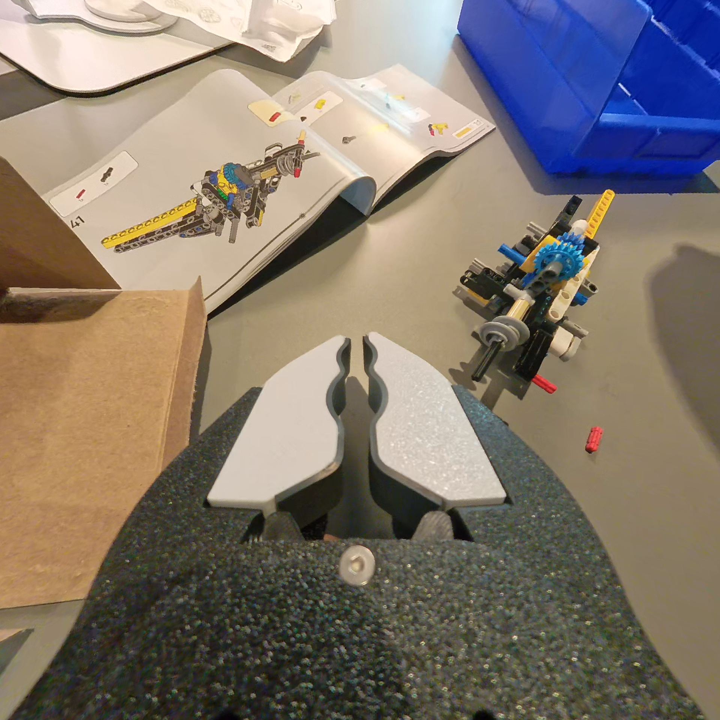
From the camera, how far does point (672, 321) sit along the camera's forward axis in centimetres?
22.1

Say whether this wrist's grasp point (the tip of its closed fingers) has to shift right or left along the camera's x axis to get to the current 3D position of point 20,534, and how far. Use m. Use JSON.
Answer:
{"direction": "left", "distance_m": 0.131}

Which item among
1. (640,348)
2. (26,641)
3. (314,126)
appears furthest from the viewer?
(314,126)

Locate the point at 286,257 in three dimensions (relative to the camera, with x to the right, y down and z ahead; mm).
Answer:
(-47, -66, 195)

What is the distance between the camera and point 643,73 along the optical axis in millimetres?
346

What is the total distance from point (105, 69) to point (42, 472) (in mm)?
308

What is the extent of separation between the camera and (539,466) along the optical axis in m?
0.07

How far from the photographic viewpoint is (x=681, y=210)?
0.927 feet

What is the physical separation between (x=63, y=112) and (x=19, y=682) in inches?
12.85

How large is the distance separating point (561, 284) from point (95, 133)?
1.070ft

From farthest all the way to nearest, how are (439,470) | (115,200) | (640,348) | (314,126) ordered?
(314,126)
(640,348)
(115,200)
(439,470)

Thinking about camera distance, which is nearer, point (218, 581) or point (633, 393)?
point (218, 581)

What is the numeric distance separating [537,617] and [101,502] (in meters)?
0.16

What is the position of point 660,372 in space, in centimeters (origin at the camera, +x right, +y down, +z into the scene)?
(19.9, 0.9, 20.0)

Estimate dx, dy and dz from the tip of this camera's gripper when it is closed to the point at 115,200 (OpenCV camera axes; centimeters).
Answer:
(-14.6, -8.6, 3.7)

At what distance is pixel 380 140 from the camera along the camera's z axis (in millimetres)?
229

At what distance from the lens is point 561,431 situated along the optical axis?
17.2 centimetres

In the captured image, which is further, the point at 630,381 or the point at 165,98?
the point at 165,98

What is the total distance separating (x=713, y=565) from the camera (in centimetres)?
15.4

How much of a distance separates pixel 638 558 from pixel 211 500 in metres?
0.20

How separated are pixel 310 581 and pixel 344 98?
1.022 feet

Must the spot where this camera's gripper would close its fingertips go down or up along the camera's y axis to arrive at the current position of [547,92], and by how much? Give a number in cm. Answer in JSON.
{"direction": "up", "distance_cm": 21.8}

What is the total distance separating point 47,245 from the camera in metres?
0.13

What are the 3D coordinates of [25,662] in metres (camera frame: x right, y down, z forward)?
(-0.117, 0.106, 0.106)

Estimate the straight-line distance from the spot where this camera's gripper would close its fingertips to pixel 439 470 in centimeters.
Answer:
8.4

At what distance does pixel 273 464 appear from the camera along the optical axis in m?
0.07
